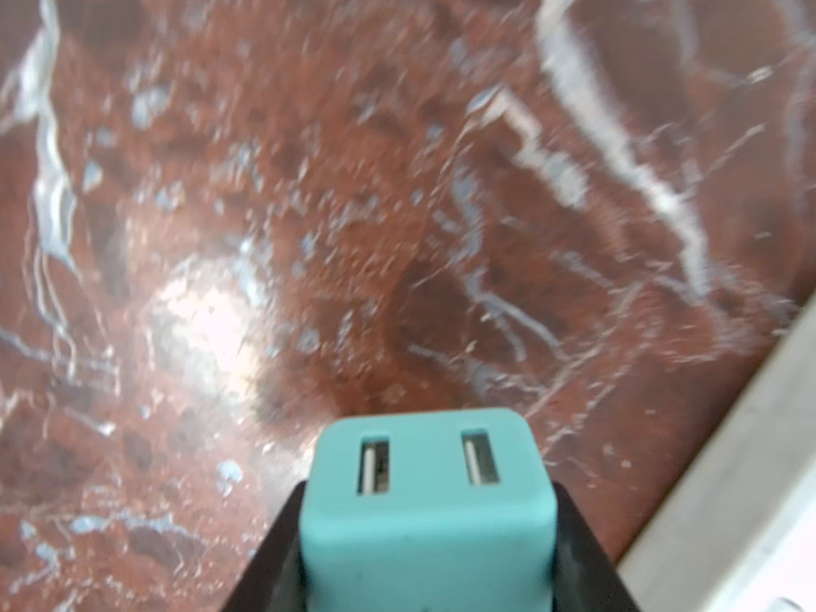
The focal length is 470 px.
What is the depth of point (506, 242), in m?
0.12
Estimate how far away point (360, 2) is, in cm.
10.4
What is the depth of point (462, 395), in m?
0.12
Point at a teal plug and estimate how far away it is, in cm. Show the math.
Location: (428, 513)
Opposite edges: (300, 536), (555, 536)
Span in pixels = 555 - 300 = 255 px
True span: about 3.8 cm
Depth = focal length * true span / span in pixels = 470 * 3.8 / 255 = 7.0 cm
